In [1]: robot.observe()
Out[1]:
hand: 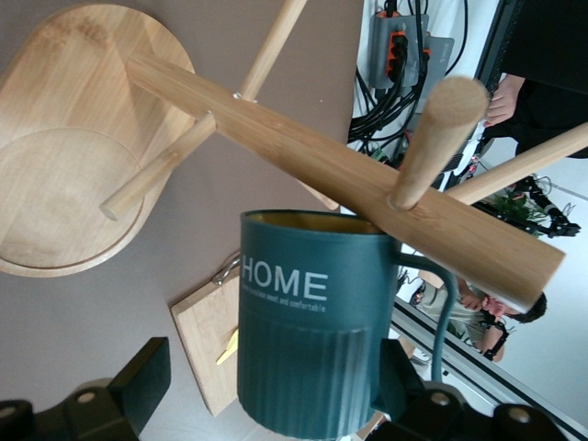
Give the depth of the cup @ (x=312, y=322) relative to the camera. 5.9 inches
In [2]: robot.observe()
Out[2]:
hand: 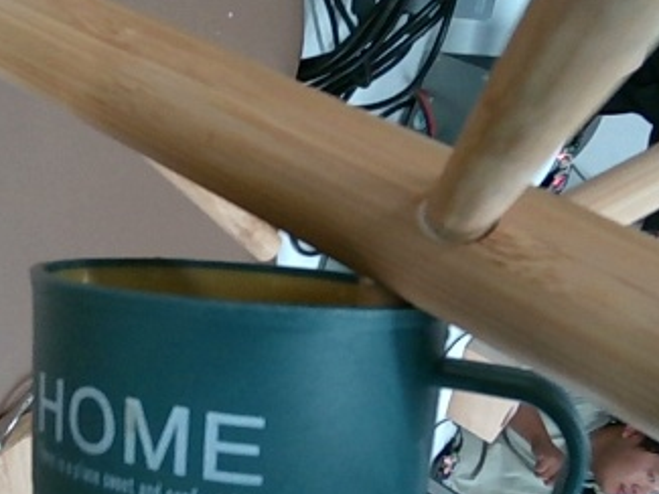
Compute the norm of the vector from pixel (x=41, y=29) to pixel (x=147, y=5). 9.4 inches
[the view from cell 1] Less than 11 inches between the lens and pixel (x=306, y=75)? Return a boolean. false
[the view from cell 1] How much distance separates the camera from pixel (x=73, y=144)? 10.1 inches
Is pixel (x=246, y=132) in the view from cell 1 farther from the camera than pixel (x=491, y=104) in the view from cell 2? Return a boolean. true
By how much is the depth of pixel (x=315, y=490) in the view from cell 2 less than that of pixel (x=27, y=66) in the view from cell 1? 3.8 inches
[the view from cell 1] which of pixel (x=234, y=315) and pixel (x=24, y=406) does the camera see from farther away pixel (x=234, y=315)
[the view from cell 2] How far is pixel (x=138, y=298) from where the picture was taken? 4.5 inches
